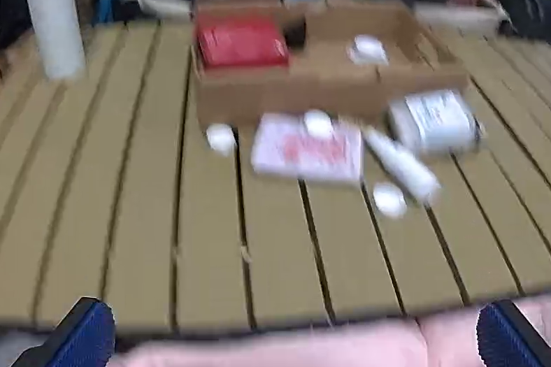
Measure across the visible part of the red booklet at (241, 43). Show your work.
Actual size: about 11.0 cm
Opposite edges: (198, 46), (284, 41)
Size in the image = sqrt((284 - 198)^2 + (46 - 41)^2) = 86 px
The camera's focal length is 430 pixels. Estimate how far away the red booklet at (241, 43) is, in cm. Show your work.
Distance = focal length * actual size / size in the image = 430 * 11.0 / 86 = 55.0 cm
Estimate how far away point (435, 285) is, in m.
0.335
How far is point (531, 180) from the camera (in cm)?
44.0
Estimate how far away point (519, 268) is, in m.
0.351
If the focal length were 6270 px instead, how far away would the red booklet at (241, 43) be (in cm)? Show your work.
Distance = focal length * actual size / size in the image = 6270 * 11.0 / 86 = 802.0 cm
